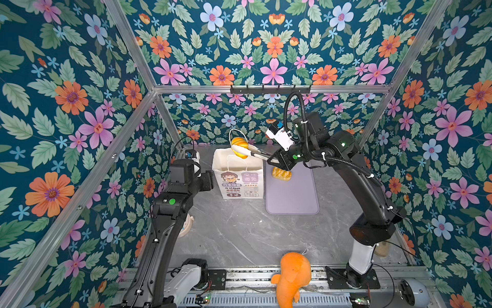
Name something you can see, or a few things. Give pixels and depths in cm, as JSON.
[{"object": "orange plush toy", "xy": [296, 268], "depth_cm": 69.9}]
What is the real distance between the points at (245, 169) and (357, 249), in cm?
47.1
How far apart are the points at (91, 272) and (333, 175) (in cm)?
113.4
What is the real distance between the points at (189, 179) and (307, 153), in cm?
34.2
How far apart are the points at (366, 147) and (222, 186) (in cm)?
94.2
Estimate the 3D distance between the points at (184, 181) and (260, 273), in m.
0.53
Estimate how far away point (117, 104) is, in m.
0.74
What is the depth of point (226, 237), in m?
0.88
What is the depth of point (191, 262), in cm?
66.3
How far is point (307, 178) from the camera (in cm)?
105.5
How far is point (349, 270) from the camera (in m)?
0.67
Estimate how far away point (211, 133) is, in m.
1.19
